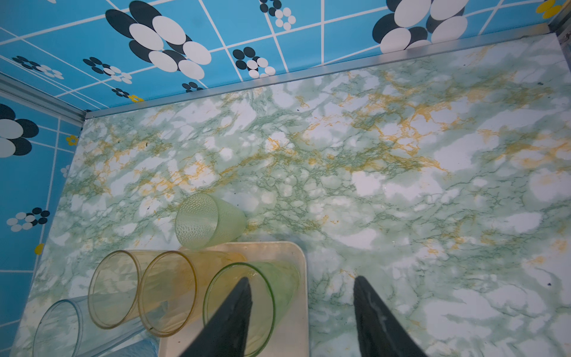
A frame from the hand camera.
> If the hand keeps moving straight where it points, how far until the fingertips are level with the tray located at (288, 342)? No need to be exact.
10 cm
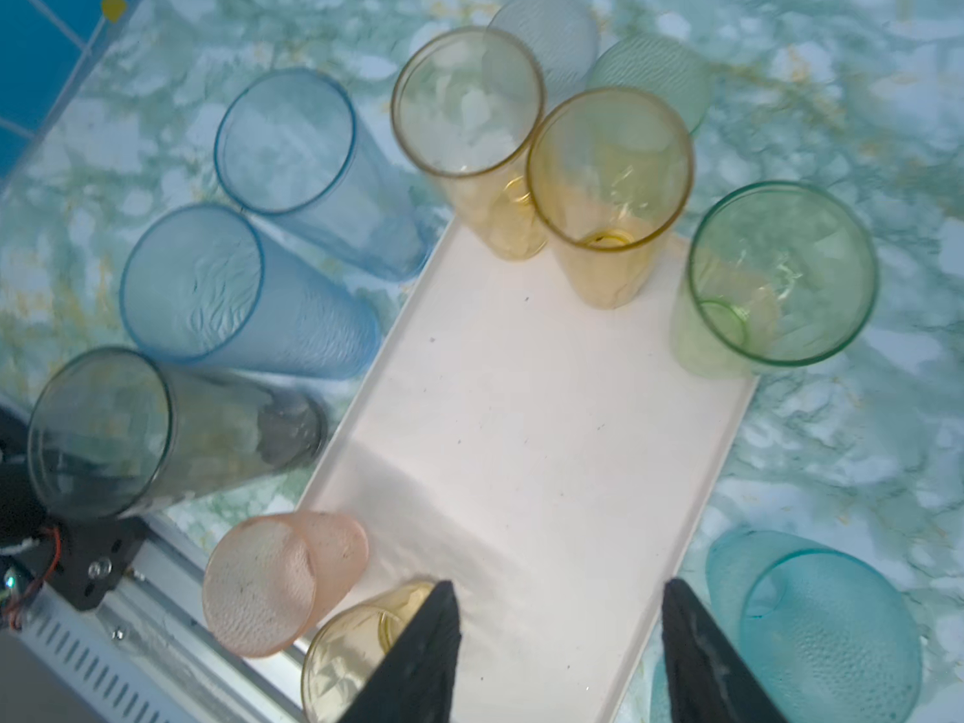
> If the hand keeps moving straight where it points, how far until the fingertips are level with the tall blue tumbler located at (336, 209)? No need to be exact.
19 cm
